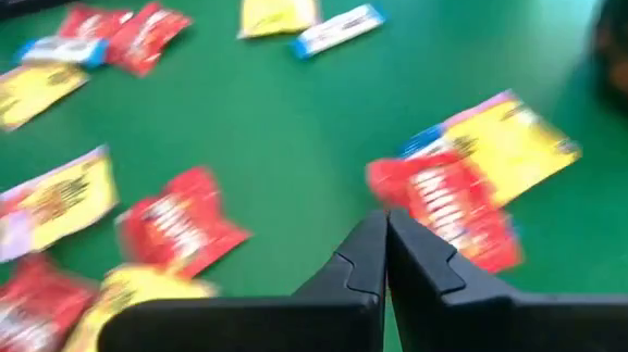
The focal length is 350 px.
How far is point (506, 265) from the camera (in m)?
0.203
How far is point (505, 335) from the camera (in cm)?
3.8
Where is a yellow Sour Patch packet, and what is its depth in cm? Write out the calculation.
Location: (279, 4)
Opposite edges: (241, 12), (317, 2)
Apparent size = sqrt((317 - 241)^2 + (12 - 2)^2) = 77 px
Physical size ≈ 8.2 cm
Depth = focal length * physical size / apparent size = 350 * 8.2 / 77 = 37.3 cm
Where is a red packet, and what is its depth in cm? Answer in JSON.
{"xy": [177, 231], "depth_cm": 24.2}
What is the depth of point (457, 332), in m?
0.051
